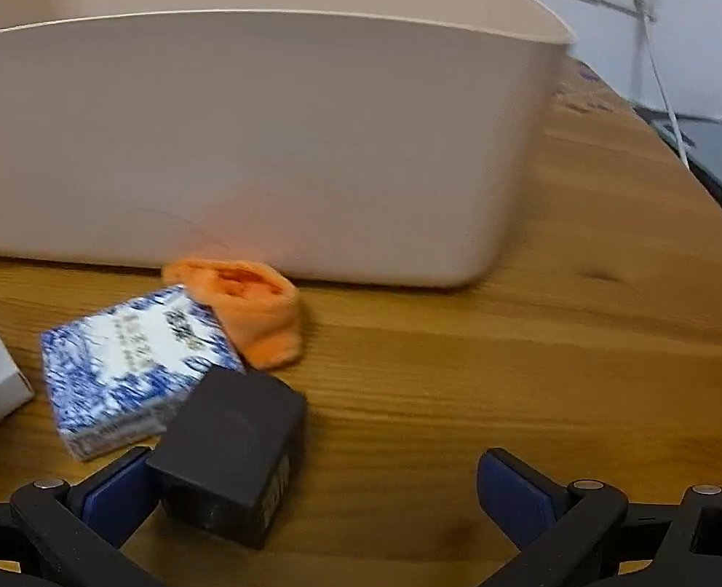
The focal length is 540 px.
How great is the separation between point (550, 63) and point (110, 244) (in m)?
0.183

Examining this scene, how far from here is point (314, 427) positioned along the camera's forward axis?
0.588 ft

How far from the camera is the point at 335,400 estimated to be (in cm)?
18.9

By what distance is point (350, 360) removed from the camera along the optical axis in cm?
20.4

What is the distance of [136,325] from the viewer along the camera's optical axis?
175 millimetres

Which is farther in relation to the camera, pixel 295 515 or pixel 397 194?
pixel 397 194

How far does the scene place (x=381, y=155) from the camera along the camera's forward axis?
7.10 inches

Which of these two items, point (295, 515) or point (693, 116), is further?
point (693, 116)

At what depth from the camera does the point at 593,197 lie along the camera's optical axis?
329 mm

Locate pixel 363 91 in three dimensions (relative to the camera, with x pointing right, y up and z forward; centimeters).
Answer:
(0.1, 6.3, 16.3)

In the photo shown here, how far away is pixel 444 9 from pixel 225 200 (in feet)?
0.700

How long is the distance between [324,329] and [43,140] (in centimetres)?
13.3

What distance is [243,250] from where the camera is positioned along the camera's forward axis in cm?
21.1

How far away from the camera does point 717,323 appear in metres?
0.247

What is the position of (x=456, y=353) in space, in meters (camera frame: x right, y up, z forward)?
(0.038, -0.023, 0.213)

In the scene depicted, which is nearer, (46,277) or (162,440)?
(162,440)

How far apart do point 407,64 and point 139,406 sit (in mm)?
133

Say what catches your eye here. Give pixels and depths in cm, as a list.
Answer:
- blue-and-white patterned pack (137, 368): 16.3 cm
- orange sock (250, 309): 17.6 cm
- beige plastic bin (228, 138): 17.4 cm
- black block (236, 459): 12.1 cm
